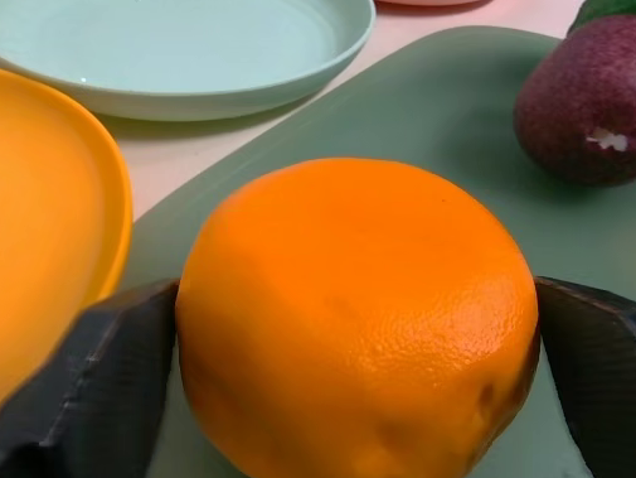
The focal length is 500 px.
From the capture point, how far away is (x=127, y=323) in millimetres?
77

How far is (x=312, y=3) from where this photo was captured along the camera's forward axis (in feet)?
0.963

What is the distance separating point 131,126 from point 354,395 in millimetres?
174

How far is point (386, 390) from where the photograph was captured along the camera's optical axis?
7.2 cm

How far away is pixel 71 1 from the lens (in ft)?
0.878

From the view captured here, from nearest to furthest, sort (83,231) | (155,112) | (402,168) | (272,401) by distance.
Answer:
(272,401) < (402,168) < (83,231) < (155,112)

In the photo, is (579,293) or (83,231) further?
(83,231)

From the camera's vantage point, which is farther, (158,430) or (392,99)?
(392,99)

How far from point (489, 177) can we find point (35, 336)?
167 mm

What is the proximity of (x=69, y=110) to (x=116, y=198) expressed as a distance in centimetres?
5.3

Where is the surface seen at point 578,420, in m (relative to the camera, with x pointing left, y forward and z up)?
(-0.045, 0.084, -0.031)

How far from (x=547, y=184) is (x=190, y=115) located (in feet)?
0.475

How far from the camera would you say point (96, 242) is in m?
0.151

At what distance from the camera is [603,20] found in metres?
0.176

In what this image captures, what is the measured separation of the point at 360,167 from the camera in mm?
102

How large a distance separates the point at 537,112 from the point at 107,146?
0.151 metres

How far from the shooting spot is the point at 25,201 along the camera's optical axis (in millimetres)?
166

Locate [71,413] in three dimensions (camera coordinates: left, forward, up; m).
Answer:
(0.030, 0.060, -0.021)

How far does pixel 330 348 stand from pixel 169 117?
0.505 ft

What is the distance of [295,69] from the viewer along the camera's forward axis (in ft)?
0.797

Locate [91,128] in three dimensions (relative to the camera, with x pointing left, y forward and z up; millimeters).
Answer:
(82, 180, 40)

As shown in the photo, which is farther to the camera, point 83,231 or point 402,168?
point 83,231

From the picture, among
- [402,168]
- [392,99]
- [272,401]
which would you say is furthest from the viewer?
[392,99]
